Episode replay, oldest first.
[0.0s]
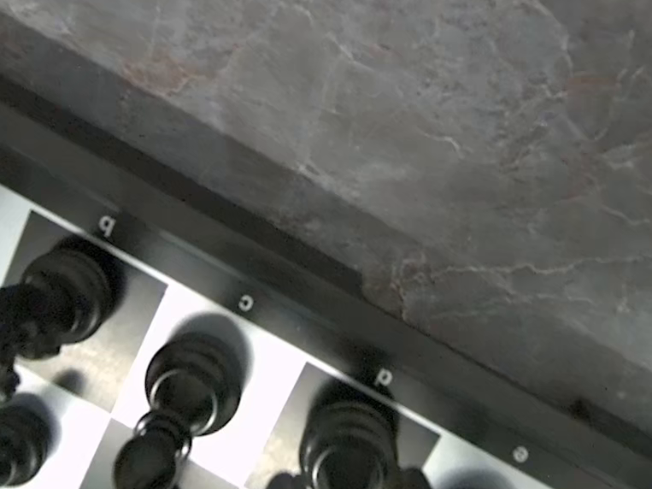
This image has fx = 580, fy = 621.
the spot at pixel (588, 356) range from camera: 13.3cm
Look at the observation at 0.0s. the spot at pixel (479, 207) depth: 12.6cm
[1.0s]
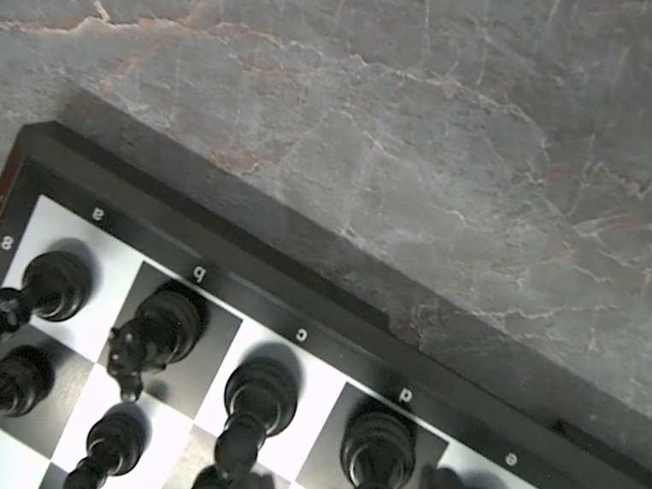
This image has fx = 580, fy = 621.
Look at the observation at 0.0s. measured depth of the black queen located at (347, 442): 11.5cm
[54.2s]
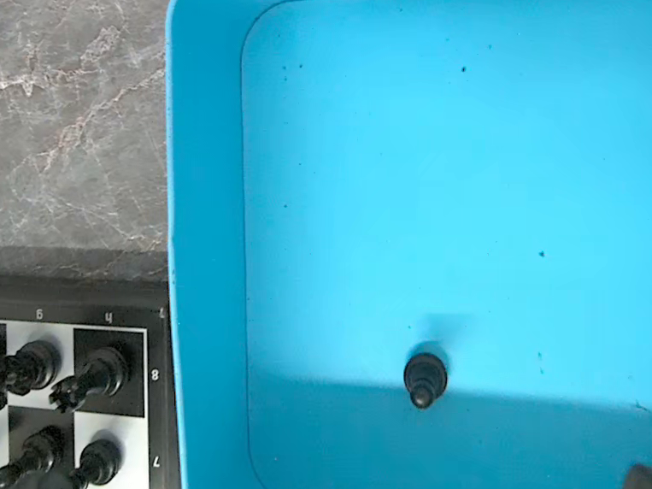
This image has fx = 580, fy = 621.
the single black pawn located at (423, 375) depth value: 20.5cm
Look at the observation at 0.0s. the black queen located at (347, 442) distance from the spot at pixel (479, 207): 5.3cm
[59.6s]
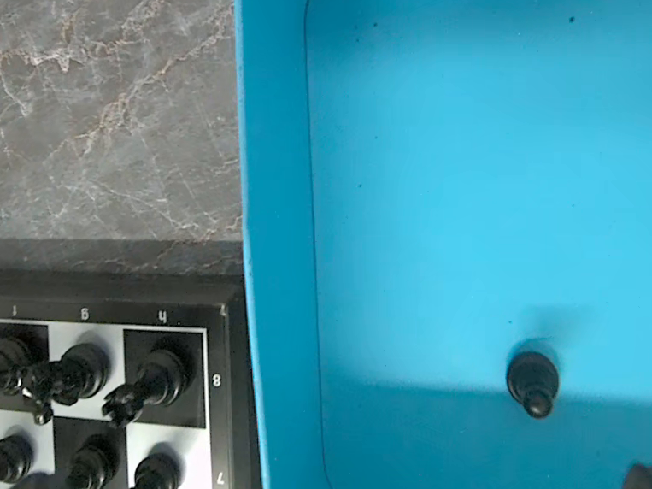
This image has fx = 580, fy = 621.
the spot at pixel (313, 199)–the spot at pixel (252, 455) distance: 8.6cm
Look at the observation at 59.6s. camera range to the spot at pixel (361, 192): 19.4cm
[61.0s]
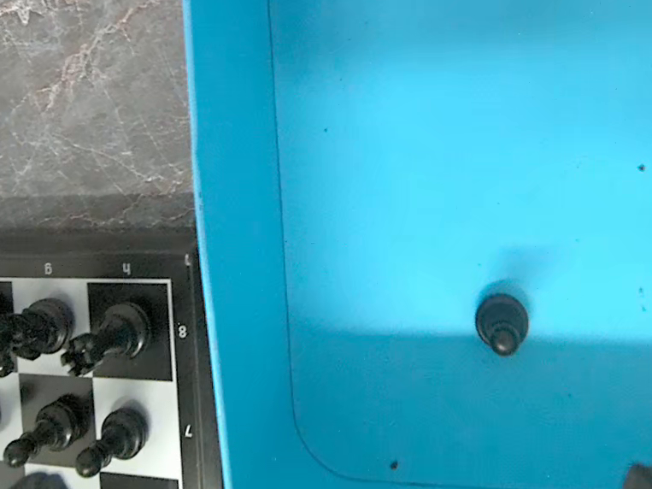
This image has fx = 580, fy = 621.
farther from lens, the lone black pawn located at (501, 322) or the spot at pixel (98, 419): the spot at pixel (98, 419)
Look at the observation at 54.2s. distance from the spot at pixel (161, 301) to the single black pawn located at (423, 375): 10.3cm
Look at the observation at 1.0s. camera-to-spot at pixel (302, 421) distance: 16.3cm
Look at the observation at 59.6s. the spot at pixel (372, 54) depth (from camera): 18.6cm
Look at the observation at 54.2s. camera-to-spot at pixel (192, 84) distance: 18.2cm
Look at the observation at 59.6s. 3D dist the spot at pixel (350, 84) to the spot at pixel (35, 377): 13.3cm
